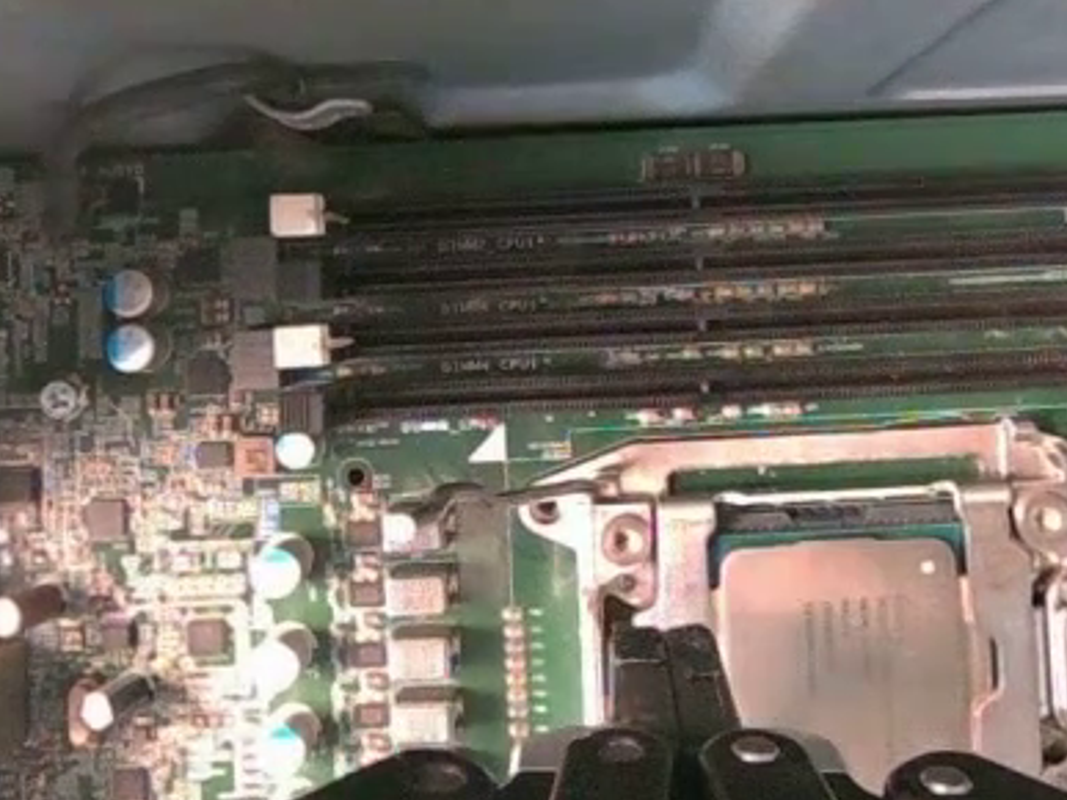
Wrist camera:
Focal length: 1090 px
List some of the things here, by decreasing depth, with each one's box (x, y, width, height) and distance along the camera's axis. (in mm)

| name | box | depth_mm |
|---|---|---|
| cylindrical capacitor | [102, 268, 61, 52] | 180 |
| cylindrical capacitor | [105, 323, 63, 52] | 180 |
| cylindrical capacitor | [276, 430, 41, 42] | 176 |
| cylindrical capacitor | [251, 532, 63, 69] | 176 |
| cylindrical capacitor | [262, 703, 61, 75] | 176 |
| cylindrical capacitor | [251, 623, 66, 75] | 176 |
| cylindrical capacitor | [80, 670, 77, 64] | 175 |
| black cable | [44, 58, 257, 176] | 147 |

